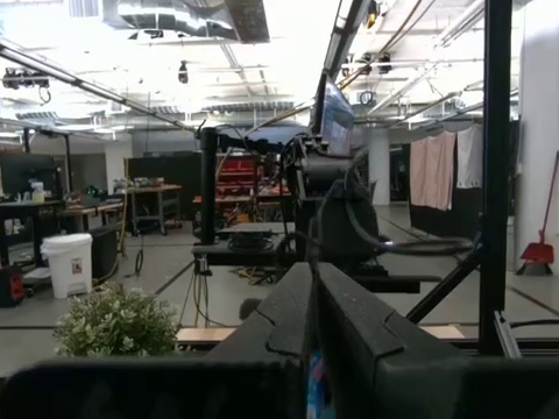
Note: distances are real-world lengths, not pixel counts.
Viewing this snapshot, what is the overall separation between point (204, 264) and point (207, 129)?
18.39 inches

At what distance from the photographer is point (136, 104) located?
17.165 ft

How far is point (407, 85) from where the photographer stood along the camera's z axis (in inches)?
199.65

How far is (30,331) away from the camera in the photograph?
2910 mm

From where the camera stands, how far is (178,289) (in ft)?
12.276

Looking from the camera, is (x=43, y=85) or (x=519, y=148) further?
(x=43, y=85)

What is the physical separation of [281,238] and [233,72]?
4.298m

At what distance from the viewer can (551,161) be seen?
365.6 cm

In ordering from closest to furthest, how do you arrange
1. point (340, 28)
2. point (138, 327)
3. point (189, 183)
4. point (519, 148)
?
point (138, 327) < point (340, 28) < point (519, 148) < point (189, 183)

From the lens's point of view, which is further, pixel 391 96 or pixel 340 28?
pixel 391 96

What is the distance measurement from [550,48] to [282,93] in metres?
3.007

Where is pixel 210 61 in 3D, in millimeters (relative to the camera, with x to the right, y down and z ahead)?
(-918, -1965, 5004)

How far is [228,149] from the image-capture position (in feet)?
4.268

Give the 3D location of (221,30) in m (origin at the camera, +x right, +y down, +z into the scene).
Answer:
(-0.595, -1.843, 3.894)

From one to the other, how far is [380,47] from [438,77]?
97.8 cm

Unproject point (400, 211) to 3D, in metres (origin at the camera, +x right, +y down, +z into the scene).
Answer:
(1.835, 0.028, 5.750)

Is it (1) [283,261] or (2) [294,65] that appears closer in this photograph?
(1) [283,261]

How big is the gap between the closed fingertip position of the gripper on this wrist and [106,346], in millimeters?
419

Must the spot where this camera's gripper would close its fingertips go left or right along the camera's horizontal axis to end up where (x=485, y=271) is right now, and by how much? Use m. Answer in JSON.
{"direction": "right", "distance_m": 0.385}

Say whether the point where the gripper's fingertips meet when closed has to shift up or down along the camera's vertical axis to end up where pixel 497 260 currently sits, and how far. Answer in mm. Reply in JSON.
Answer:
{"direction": "down", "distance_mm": 76}

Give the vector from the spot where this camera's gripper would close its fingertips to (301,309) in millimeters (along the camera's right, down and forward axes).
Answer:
(-6, 0, -34)

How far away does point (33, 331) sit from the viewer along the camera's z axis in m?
2.910

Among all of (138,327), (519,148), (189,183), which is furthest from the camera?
(189,183)

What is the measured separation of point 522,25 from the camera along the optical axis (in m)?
3.604

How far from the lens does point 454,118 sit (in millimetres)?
5261

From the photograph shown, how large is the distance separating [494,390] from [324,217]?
0.343 meters

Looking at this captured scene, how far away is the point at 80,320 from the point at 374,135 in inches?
213.28
